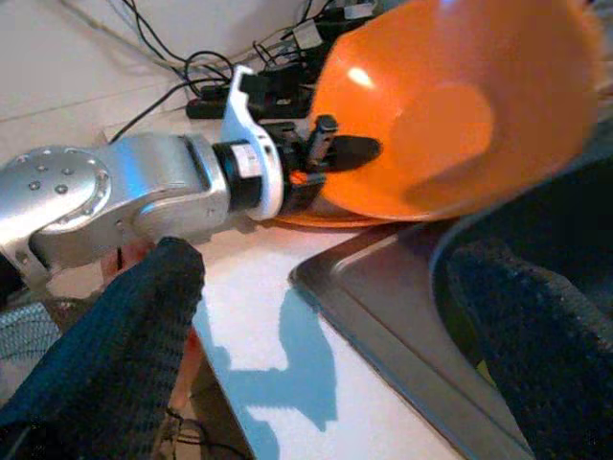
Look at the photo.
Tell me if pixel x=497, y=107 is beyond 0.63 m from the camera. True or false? false
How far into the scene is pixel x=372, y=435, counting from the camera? Close to 17.2 cm.
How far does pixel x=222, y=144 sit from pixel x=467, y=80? 20.1 cm or so.
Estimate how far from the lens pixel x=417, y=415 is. About 17.5 cm.
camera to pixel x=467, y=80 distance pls Pixel x=467, y=80 sits about 30.5 cm away.
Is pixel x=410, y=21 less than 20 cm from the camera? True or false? false
